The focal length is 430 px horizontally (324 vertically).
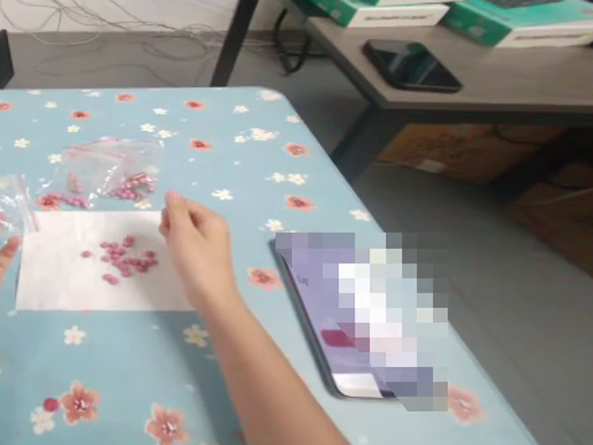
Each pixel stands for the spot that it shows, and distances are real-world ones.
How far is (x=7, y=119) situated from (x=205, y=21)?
6.389 feet

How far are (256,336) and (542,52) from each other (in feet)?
2.389

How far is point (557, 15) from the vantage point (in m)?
0.804

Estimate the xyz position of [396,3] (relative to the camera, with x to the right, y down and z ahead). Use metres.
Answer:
(0.167, -0.449, 0.743)

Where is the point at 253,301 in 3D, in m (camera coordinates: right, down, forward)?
(-0.039, 0.094, 0.454)

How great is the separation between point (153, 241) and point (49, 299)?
0.124 m

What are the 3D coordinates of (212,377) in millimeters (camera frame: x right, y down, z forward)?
(-67, 158, 398)

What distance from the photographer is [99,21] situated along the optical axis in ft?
5.777

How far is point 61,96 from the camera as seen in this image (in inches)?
21.42

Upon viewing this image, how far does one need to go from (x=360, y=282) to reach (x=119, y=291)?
0.210 metres

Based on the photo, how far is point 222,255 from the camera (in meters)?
0.390

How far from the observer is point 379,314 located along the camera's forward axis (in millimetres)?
461

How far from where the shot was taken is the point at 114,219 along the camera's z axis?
17.43 inches

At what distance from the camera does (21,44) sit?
5.119 feet

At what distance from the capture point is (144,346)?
1.277 ft

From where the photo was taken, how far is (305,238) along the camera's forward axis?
490mm

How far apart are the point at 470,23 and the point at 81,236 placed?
0.742m
